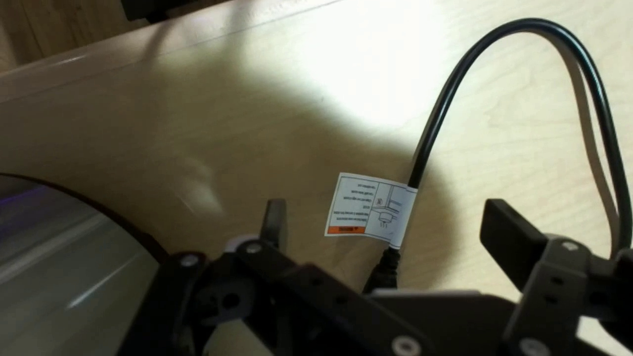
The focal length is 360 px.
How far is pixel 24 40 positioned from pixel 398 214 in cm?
125.4

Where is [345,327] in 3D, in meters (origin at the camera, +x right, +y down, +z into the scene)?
(0.006, 0.031, 0.077)

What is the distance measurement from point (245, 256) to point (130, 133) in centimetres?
20.1

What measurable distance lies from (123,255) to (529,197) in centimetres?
28.0

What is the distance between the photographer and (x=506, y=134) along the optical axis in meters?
0.259

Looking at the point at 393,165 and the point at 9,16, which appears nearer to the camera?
the point at 393,165

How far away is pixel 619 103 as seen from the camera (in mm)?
250

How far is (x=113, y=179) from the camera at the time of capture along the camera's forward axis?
27.2cm

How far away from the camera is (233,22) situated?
25.4 cm

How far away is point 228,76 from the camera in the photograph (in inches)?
10.20

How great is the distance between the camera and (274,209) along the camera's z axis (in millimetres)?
148

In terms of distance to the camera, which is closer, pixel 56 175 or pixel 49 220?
pixel 49 220

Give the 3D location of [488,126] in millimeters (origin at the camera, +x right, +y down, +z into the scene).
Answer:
(121, -38, 258)

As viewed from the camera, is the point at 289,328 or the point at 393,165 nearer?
the point at 289,328

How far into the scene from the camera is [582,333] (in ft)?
0.920

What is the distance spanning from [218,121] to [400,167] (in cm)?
13.7

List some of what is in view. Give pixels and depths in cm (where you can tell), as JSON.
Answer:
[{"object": "table", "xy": [286, 119], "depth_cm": 26.3}, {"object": "rice cooker", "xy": [60, 267]}, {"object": "black cable", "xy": [532, 25]}]

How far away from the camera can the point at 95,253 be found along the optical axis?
8.77 inches
